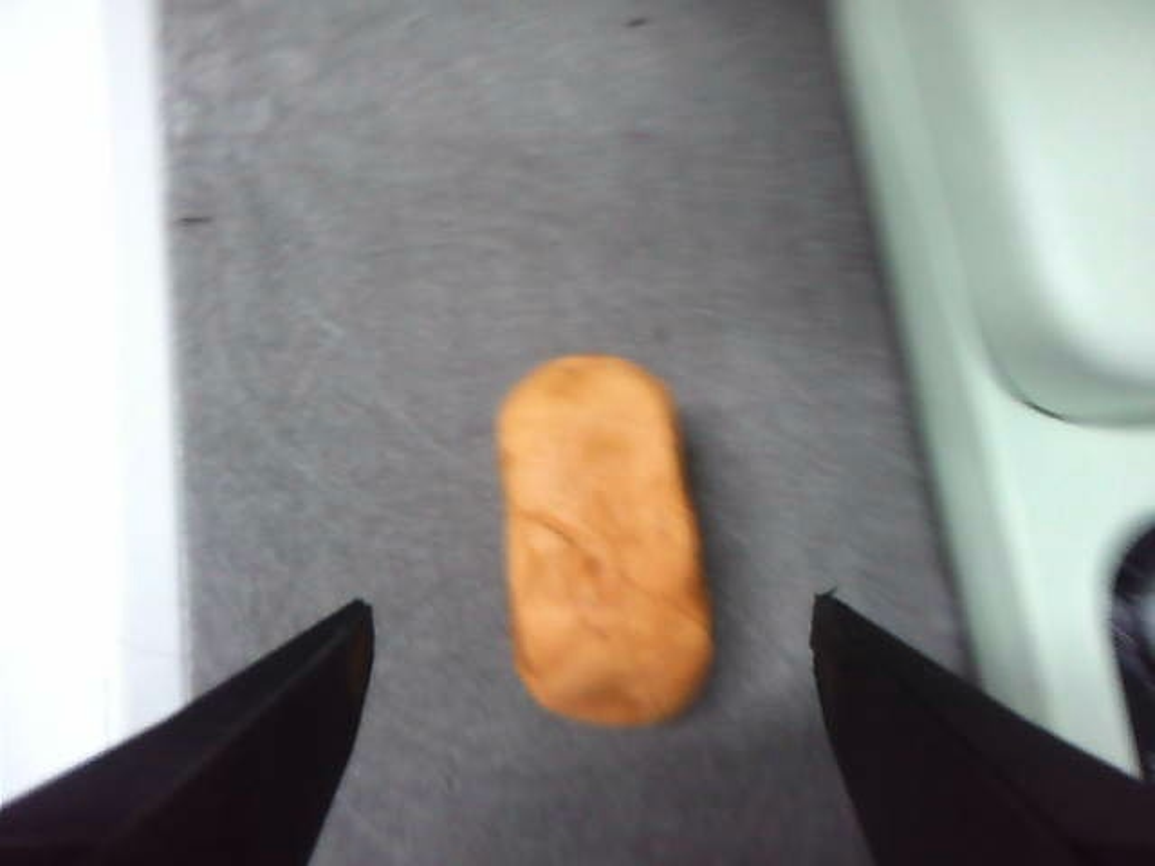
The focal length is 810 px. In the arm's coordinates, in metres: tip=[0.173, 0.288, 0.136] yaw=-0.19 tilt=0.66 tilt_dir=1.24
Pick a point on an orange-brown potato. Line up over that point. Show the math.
Orange-brown potato: at (607, 587)
Where the gripper would land: (560, 637)
Offset right in the image ≈ 0.011 m
Offset up in the image ≈ 0.011 m
Image right, in the arm's axes = (cos(yaw), sin(yaw)) = (cos(-0.19), sin(-0.19)) = (0.982, -0.189)
Image up, in the arm's axes = (-sin(yaw), cos(yaw)) = (0.189, 0.982)
Move = offset right × image right + offset up × image up = 0.011 × (0.982, -0.189) + 0.011 × (0.189, 0.982) = (0.013, 0.009) m
Target = tip + move = (0.173, 0.288) + (0.013, 0.009) = (0.186, 0.297) m
Distance to move = √(0.013² + 0.009²) = 0.016 m
Lined up already (within 0.02 m)? 0.016 < 0.02, so yes
